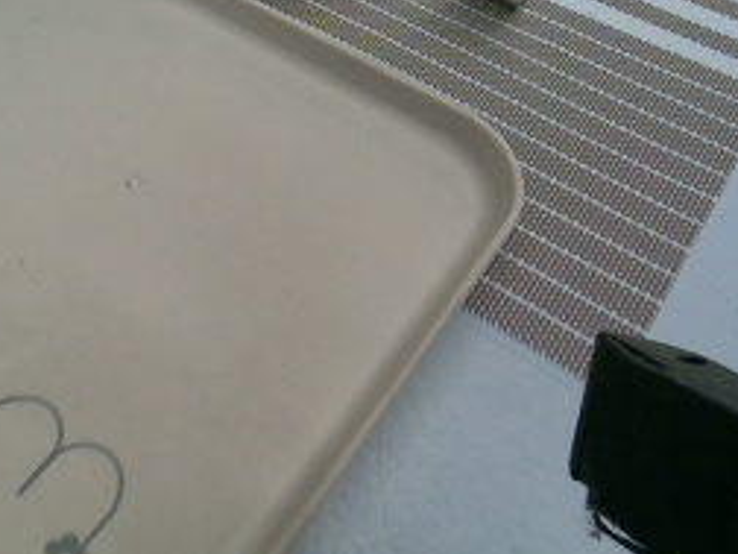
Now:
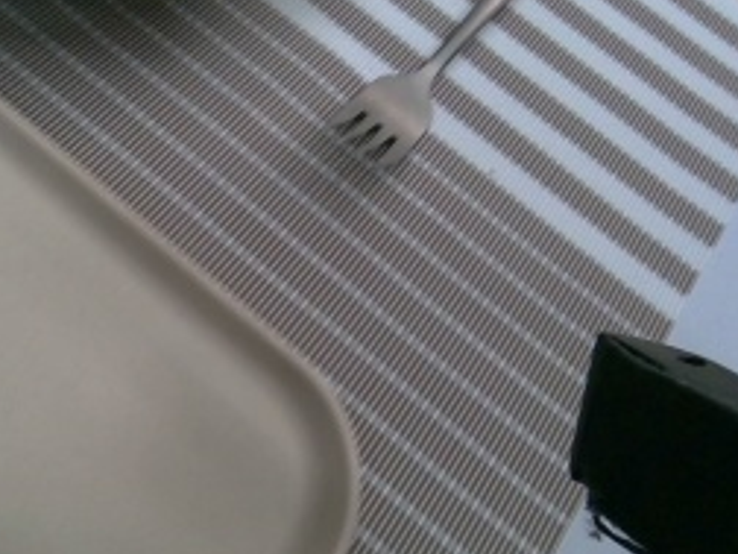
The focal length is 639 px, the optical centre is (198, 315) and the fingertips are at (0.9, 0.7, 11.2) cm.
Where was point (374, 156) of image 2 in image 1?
[491, 11]
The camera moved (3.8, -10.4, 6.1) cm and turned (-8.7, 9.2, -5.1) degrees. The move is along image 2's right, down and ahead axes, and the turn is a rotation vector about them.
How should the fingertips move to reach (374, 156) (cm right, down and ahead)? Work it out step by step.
Same point in image 1: (491, 11)
Lens distortion: small
With the camera's turn undone = (491, 11) rotated by (8.7, -9.2, 5.1) degrees = (423, -69)
Shift in y = -69 - 156 = -225 px
Pixels from centre = -69 - 315 = -384 px
Depth = (focal length * move down - pixels from centre * move ahead) / shift = (639 * (-10.4) - (-384) * 6.1) / (-225) = (-6645.6 - (-2342.4)) / (-225) = -4303.2 / (-225) = 19.1 cm
Right of the camera = (x - centre x) * depth / focal length = (374 - 198) * 19.1 / 639 = 5.3 cm
Down from the camera = (y - centre y) * depth / focal length = (156 - 315) * 19.1 / 639 = -4.8 cm
Offset = (right, down, depth) - fingertips = (5.3, -4.8, 19.1) - (0.9, 0.7, 11.2) = (4.4, -5.5, 7.9) cm
Would closing now pinch that exact spot? no
